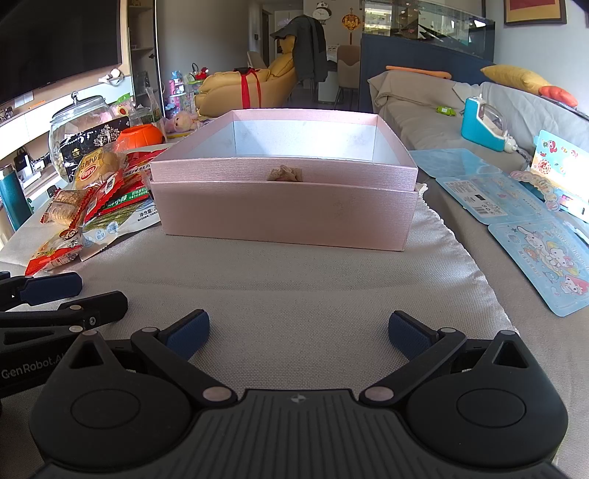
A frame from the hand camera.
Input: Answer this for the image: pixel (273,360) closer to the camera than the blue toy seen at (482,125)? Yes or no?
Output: yes
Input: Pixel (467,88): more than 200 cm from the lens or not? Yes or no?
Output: no
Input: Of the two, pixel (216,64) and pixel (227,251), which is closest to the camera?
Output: pixel (227,251)
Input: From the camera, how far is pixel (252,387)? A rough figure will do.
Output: 12 cm
